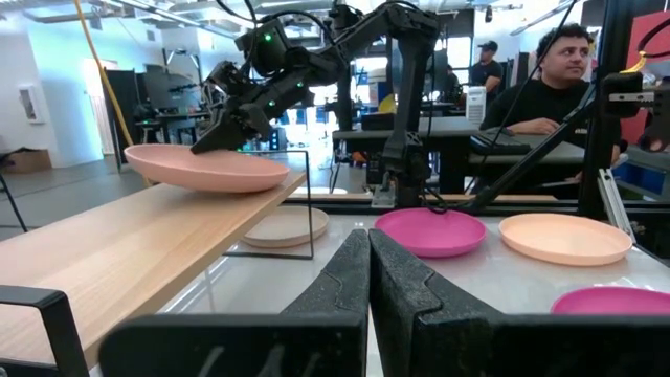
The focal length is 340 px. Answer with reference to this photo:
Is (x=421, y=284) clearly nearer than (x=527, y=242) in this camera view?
Yes

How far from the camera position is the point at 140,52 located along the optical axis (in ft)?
15.27

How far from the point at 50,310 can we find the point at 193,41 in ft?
18.14

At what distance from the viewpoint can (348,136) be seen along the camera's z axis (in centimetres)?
111.1

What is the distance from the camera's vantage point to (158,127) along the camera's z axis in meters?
3.71

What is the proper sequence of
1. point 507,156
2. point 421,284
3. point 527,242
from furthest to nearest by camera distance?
point 507,156
point 527,242
point 421,284

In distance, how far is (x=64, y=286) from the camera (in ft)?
0.72

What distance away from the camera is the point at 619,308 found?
38.7 centimetres

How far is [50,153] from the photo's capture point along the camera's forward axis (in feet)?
15.86

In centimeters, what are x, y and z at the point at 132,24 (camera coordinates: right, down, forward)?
(-281.1, -228.9, 459.0)

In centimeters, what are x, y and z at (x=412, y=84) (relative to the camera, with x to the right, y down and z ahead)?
(15.2, -21.7, 68.3)

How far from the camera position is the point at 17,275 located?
0.24 m

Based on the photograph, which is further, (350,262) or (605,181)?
(605,181)

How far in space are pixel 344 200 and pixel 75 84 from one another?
5.82 metres

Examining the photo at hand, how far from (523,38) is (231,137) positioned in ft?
17.98

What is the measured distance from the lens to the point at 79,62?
4.88 meters

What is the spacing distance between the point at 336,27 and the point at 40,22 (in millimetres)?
5672

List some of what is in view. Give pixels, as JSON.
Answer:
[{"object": "person", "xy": [544, 78]}]
